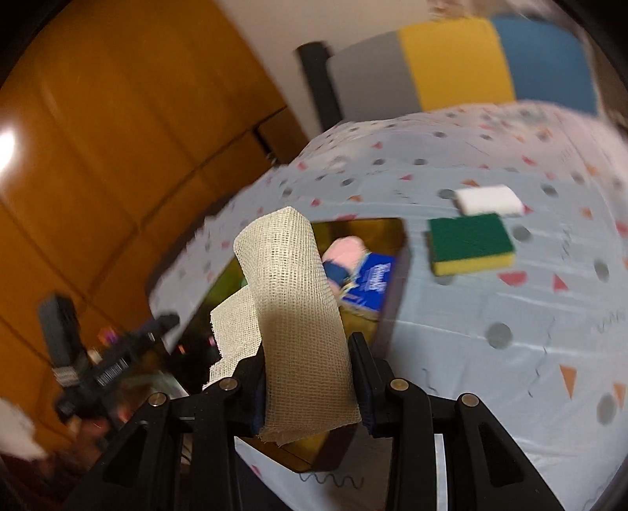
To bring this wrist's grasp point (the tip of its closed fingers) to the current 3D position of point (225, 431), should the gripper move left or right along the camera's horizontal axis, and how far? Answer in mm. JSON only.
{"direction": "left", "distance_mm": 25}

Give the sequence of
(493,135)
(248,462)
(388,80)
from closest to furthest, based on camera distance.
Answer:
1. (248,462)
2. (493,135)
3. (388,80)

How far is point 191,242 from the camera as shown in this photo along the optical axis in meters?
0.751

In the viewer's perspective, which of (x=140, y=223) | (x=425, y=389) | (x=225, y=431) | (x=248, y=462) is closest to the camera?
(x=225, y=431)

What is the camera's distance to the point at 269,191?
66.6cm

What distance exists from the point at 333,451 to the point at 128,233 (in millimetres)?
1033

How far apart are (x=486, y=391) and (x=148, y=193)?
115.9 centimetres

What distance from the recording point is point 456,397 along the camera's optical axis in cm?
16.3

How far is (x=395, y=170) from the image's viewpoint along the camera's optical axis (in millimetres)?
451

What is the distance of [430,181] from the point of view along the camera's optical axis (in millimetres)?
372

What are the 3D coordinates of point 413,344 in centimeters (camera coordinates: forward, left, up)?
(21.5, -9.9, -6.9)

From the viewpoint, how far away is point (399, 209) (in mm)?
355

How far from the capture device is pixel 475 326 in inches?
7.68

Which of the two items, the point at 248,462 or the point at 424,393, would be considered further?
the point at 248,462

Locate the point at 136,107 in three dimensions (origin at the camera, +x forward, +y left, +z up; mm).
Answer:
(640, 759, 719)

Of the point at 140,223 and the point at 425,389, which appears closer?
the point at 425,389

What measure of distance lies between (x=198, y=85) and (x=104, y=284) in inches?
40.33

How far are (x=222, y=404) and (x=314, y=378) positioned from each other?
1.55 inches

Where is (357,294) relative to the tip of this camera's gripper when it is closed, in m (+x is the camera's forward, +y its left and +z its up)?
(0.119, -0.046, 0.016)

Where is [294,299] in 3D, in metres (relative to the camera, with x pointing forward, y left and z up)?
(0.102, 0.007, -0.011)

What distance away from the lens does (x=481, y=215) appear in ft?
0.782

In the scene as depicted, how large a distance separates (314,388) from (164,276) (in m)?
0.784

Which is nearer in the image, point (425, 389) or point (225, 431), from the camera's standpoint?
point (225, 431)

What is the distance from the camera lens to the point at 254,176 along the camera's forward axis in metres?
1.218

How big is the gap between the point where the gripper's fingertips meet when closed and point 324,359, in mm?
34

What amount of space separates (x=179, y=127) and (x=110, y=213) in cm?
49.7

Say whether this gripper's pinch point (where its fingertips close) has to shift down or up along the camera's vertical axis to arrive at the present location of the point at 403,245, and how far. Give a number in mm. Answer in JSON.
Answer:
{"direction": "up", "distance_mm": 66}
